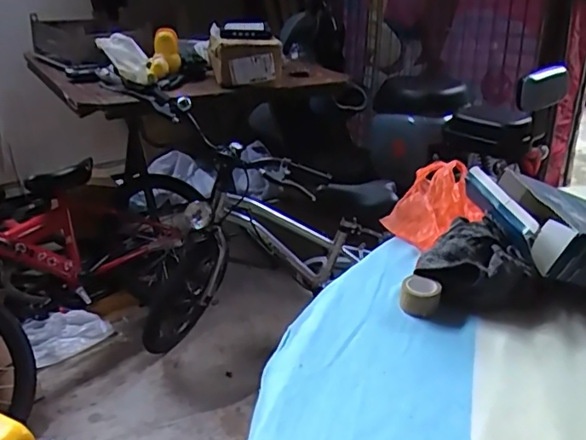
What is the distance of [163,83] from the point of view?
66.17 inches

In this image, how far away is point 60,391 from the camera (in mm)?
1621

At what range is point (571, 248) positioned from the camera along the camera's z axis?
501 mm

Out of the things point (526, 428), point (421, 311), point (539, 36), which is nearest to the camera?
point (526, 428)

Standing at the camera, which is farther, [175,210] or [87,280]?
[175,210]

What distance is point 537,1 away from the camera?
2.494 meters

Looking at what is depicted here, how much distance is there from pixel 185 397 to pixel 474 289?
127.6 centimetres

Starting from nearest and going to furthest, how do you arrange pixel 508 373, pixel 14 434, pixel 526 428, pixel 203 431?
1. pixel 526 428
2. pixel 508 373
3. pixel 14 434
4. pixel 203 431

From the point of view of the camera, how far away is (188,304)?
1.806m

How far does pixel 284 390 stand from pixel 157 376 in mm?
1371

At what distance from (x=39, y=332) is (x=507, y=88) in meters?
2.351

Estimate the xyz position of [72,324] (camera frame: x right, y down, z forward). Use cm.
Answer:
(-76.3, 36.2, 189.2)

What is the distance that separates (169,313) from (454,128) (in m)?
1.228

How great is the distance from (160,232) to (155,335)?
1.323 feet

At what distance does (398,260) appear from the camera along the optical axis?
0.622 metres

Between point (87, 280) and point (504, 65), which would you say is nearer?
point (87, 280)

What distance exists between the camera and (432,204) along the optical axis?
2.223 feet

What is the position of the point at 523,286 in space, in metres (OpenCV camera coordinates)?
(0.232, 0.067, 0.551)

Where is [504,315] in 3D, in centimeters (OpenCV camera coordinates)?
(20.2, 9.2, 52.2)

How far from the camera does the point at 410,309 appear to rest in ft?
1.718

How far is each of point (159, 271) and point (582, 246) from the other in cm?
172.3

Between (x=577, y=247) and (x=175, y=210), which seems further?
(x=175, y=210)

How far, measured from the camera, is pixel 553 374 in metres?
0.453
